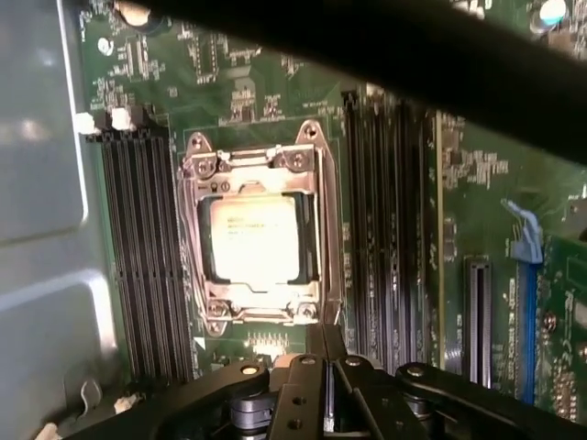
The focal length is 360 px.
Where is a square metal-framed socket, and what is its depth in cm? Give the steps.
Pixel: (260, 206)
Opposite edges: (252, 148), (271, 322)
Size in the image = sqrt((271 - 252)**2 + (322 - 148)**2) = 175 px
Physical size ~ 8.3 cm
Distance = focal length * physical size / size in the image = 360 * 8.3 / 175 = 17.1 cm
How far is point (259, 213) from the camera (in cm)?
16.4
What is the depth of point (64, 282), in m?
0.18
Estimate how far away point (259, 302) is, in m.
0.17
